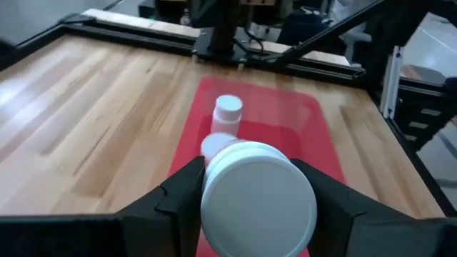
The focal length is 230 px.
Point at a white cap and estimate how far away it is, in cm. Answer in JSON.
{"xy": [259, 210], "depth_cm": 6.9}
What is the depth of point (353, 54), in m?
1.698
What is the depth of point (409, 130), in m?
0.603
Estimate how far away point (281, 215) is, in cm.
7.0
